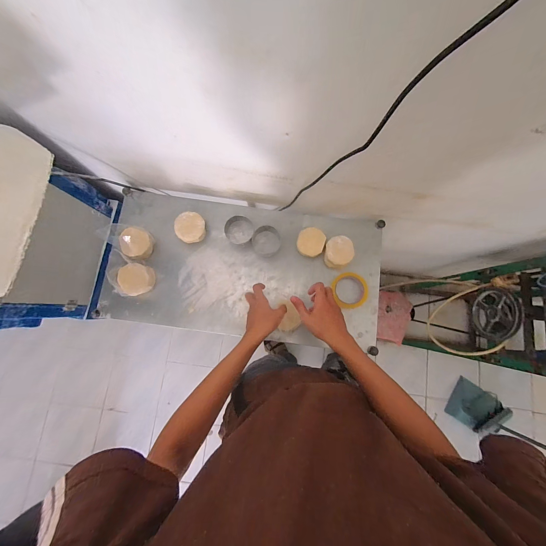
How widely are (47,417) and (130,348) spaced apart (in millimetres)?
683

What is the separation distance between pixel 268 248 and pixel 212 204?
207 millimetres

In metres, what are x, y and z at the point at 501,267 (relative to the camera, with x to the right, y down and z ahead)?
(0.785, -0.020, 0.830)

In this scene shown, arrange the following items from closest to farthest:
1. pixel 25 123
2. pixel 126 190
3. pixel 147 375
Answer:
pixel 25 123 < pixel 126 190 < pixel 147 375

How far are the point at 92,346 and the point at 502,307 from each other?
195.8cm

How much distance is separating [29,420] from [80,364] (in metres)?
0.408

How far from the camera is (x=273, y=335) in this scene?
2.231 ft

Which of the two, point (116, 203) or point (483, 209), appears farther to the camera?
point (116, 203)

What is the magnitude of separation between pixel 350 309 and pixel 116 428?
151.4 cm

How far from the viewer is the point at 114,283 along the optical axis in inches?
25.30

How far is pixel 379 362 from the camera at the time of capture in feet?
4.977

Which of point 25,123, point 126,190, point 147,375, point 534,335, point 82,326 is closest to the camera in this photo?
point 25,123

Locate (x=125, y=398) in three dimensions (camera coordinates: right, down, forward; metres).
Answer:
(-0.813, 0.691, 1.331)

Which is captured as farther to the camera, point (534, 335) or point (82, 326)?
point (82, 326)

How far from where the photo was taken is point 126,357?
1.359m

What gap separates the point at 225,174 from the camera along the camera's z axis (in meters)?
0.637

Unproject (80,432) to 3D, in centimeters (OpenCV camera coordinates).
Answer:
(-117.0, 97.4, 147.2)

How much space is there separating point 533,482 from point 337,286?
0.494 meters

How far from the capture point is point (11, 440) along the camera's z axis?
1.372 m

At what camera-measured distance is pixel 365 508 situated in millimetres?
245

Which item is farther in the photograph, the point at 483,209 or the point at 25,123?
the point at 483,209

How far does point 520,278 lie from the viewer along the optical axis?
2.707 ft

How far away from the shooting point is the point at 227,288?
0.705m
